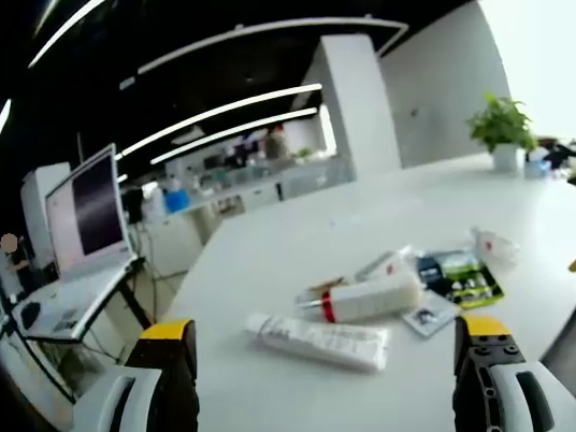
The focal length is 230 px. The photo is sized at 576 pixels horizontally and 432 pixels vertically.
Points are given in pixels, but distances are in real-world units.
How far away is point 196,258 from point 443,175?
2.64m

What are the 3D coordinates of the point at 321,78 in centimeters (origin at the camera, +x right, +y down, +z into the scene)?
(41.1, -190.2, 273.0)

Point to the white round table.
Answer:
[274,420]

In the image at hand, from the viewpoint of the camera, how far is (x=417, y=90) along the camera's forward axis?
7.827ft

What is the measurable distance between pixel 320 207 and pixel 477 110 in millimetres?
2325

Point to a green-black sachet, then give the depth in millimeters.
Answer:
(462, 278), 248 millimeters

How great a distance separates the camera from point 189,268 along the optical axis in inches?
103.71

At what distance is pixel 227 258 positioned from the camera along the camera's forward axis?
0.62m

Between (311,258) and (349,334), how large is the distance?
259mm

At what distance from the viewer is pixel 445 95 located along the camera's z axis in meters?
1.98

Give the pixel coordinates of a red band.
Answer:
(328, 306)

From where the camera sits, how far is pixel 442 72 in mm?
1862

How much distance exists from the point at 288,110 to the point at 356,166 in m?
2.96

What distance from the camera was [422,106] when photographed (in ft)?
7.94

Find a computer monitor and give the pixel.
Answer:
[86,212]

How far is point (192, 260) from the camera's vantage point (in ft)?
8.58

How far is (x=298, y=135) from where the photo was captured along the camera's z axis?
5.02 m

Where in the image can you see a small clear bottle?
(492, 246)

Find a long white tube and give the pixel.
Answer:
(318, 341)

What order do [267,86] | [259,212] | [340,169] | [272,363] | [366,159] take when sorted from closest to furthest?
[272,363]
[259,212]
[340,169]
[366,159]
[267,86]

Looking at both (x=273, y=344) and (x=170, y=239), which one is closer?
(x=273, y=344)

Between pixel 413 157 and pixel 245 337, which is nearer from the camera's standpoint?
pixel 245 337

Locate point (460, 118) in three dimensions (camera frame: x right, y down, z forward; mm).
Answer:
(1946, -1172, 1906)
